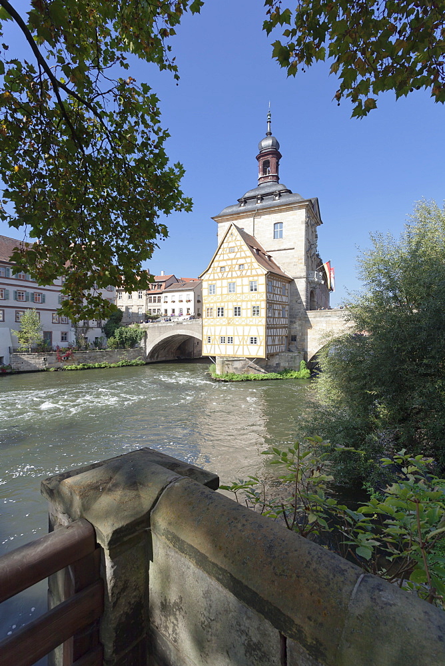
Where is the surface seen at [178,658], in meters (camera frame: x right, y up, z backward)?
(-0.18, -1.36, -1.39)

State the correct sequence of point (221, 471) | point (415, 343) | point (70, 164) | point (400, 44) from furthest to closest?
point (221, 471)
point (415, 343)
point (70, 164)
point (400, 44)

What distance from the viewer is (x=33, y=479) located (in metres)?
8.60

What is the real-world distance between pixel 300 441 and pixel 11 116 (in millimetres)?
7562

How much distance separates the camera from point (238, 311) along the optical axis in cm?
2477

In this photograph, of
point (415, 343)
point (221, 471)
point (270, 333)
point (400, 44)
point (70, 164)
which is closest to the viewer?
point (400, 44)

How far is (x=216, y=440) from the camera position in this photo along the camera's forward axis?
1183 centimetres

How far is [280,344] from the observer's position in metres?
26.4

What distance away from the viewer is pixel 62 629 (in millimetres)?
1292

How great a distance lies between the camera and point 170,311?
5316 centimetres

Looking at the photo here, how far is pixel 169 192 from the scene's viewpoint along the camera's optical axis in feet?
13.5

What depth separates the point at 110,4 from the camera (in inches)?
119

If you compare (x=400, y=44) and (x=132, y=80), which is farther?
(x=132, y=80)

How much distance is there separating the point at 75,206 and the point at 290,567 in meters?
3.78

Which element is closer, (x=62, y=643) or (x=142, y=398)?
(x=62, y=643)

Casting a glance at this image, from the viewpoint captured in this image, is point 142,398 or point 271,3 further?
point 142,398

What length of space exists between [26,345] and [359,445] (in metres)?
28.4

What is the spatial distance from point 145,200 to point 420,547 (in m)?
4.05

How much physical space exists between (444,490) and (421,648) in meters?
1.33

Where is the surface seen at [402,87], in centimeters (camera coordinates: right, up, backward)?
(151, 206, -278)

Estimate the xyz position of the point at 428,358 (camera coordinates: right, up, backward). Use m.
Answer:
(4.54, -0.57, -7.30)

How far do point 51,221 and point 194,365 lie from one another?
32.5 metres

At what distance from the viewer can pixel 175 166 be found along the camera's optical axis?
13.6 ft
